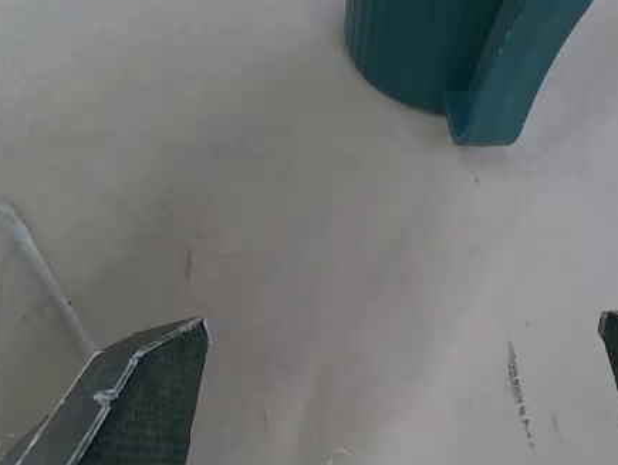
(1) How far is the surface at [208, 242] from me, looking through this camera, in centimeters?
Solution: 15.9
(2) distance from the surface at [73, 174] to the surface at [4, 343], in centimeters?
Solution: 5.4
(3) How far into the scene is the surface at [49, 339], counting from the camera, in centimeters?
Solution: 14.2
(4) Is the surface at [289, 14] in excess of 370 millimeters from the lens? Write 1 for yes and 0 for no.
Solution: 0
